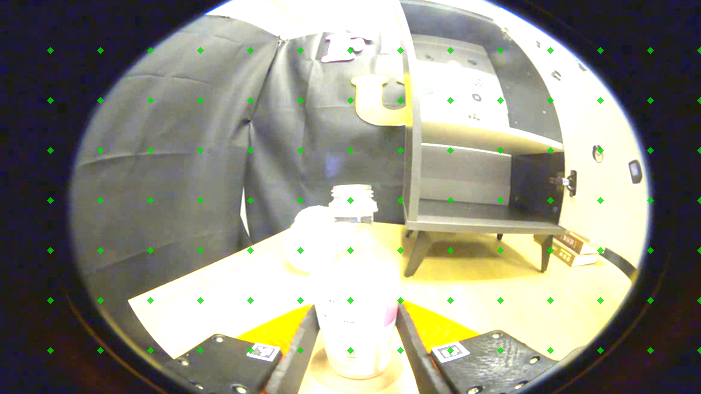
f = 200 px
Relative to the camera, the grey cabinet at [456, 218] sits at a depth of 33 centimetres.
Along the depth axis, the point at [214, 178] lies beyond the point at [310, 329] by 60 centimetres.
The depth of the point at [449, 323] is 8 centimetres.
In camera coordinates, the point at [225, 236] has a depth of 75 centimetres.
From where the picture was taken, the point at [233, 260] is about 40 centimetres away.
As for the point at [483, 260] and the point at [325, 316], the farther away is the point at [483, 260].
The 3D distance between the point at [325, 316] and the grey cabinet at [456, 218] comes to 32 centimetres.
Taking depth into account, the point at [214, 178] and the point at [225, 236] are 30 centimetres apart.
